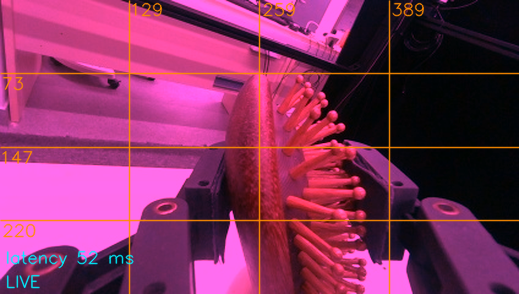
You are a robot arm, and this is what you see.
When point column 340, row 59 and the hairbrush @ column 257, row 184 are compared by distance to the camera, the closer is the hairbrush @ column 257, row 184.
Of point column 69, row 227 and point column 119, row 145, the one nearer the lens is point column 69, row 227.
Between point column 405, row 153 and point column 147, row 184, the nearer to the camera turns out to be point column 147, row 184.
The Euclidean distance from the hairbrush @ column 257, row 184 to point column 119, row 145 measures 1.378 metres.
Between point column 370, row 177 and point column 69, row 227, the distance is 0.265 metres.
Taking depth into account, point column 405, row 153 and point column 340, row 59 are 0.543 metres apart.
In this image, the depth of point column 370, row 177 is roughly 0.087 metres.
